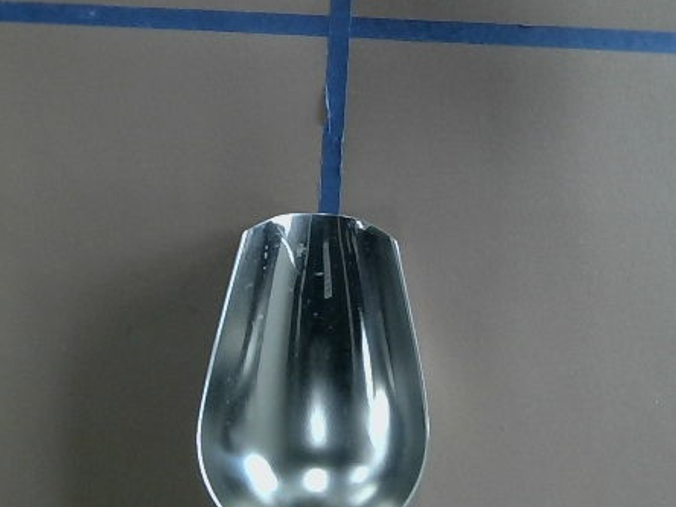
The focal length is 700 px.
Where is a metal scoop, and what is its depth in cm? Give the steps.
Location: (314, 414)
Edge pixels: (198, 433), (427, 433)
Size in the image = 427 - 198 = 229 px
Real size: about 9.9 cm
Distance = focal length * real size / size in the image = 700 * 9.9 / 229 = 30.3 cm
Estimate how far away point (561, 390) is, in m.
0.334
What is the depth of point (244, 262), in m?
0.317
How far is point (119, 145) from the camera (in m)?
0.336
